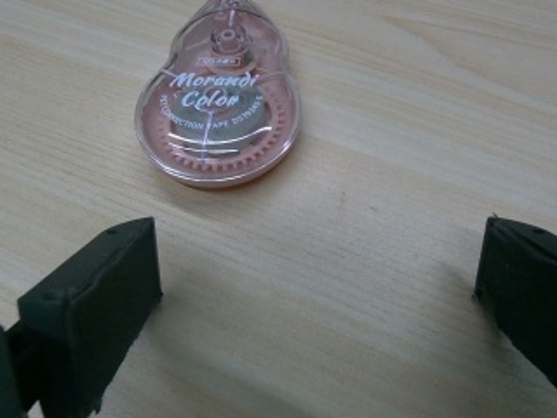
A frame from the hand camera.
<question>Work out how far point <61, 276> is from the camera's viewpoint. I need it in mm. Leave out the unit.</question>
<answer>62</answer>
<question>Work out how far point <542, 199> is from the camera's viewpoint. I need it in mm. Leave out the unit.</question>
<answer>115</answer>
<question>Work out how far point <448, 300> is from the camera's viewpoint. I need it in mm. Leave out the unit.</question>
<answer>102</answer>
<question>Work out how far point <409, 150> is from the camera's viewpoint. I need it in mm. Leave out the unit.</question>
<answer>124</answer>
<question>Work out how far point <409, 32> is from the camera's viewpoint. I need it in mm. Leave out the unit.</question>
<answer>151</answer>
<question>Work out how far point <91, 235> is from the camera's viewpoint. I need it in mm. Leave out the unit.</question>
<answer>112</answer>
